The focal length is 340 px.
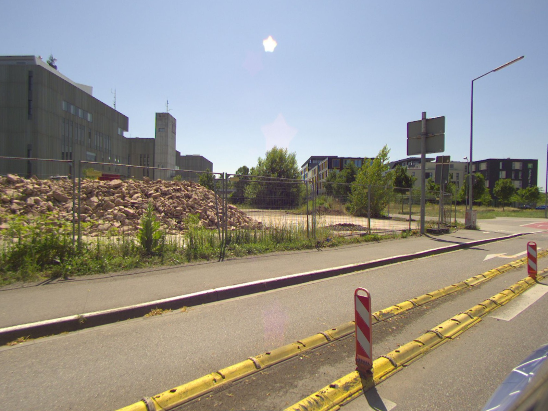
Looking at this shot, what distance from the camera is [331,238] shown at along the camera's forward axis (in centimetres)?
1113

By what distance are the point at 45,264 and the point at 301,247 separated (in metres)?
6.42

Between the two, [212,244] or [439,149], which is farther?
[439,149]

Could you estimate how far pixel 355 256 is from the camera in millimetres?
9151

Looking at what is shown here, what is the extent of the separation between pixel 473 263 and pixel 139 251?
26.6 ft

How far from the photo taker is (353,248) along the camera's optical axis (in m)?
10.6

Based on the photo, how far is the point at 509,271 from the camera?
7.97 m

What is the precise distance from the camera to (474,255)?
408 inches

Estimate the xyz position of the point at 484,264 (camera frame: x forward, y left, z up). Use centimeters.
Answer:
(895, -526, -143)

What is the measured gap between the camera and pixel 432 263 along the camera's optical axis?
8.91 meters

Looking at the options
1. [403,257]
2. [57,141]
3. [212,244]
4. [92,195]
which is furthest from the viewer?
[57,141]

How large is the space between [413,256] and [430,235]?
5.52 meters

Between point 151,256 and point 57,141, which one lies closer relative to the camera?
point 151,256

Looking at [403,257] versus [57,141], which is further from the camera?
[57,141]

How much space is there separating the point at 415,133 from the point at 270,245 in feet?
32.7

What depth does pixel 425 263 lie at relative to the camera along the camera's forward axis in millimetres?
8870

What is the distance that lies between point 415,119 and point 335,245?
25.9 feet

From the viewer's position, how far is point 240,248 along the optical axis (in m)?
8.48

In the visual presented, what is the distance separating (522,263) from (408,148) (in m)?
7.83

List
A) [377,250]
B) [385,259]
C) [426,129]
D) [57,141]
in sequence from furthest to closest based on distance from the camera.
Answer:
[57,141], [426,129], [377,250], [385,259]

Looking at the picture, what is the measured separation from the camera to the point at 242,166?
186ft

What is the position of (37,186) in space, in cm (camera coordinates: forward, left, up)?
(1503, 1096, 86)

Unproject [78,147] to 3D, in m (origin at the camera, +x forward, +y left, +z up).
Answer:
(70.44, 42.15, 12.12)
